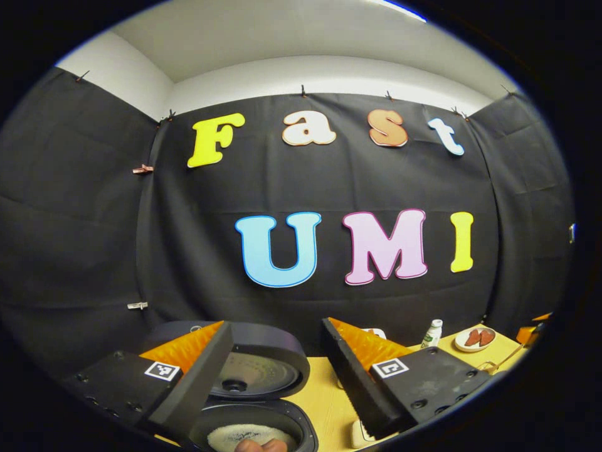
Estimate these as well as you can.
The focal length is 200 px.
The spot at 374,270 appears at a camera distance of 71.0 cm.
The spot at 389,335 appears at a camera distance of 65.3 cm.
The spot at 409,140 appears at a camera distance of 79.1 cm.
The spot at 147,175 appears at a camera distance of 77.9 cm.
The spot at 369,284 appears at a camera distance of 70.1 cm.
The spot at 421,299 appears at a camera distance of 66.8 cm.
